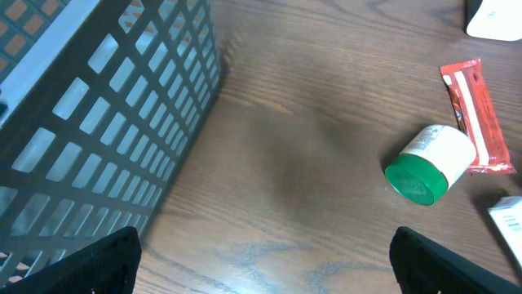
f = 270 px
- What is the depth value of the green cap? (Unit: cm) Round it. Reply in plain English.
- Measured from the camera, the green cap is 30 cm away.
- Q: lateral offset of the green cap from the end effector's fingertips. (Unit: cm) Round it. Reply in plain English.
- Measured left/right from the fingertips, the green cap sits 17 cm to the right.
